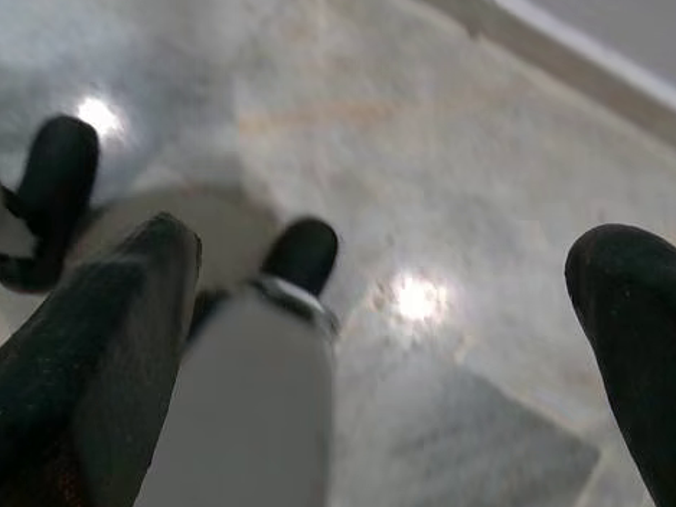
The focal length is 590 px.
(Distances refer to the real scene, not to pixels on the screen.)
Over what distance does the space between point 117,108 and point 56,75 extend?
0.071 metres

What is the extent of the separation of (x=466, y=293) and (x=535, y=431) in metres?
0.161

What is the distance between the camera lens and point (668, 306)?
74 mm

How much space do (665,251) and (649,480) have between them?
0.032 meters

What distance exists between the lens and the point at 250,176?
0.605 meters

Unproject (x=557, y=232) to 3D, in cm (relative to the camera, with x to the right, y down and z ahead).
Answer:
(22.7, -2.2, 61.0)

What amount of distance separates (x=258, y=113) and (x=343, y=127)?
0.293 feet

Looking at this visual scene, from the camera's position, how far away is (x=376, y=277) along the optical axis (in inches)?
24.20

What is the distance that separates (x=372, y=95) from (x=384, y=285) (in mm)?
198

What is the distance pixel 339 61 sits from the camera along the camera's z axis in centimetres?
59.3

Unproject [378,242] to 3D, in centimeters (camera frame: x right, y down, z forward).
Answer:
(4.1, -1.2, 61.2)

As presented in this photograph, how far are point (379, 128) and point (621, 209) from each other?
0.264m

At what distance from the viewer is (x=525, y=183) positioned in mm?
605

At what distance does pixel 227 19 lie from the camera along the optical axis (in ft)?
1.929

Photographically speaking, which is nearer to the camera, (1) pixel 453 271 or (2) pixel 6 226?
(2) pixel 6 226

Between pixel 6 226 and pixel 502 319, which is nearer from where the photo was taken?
pixel 6 226

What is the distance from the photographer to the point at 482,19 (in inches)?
22.80

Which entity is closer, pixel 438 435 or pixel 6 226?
pixel 6 226

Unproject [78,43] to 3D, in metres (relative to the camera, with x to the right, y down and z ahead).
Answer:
(-0.268, -0.217, 0.588)

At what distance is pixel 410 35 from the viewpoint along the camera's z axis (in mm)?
589

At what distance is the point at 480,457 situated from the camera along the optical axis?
2.061ft
